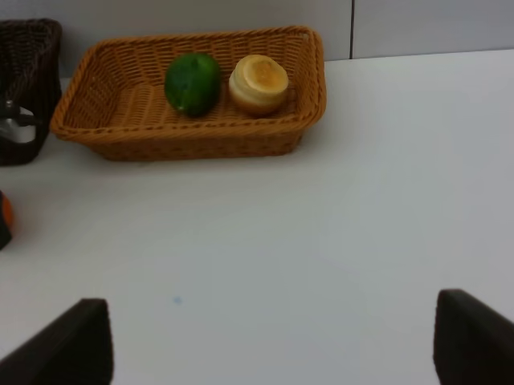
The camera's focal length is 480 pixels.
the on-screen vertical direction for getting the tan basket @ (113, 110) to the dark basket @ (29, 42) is up
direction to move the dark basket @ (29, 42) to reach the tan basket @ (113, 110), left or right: right
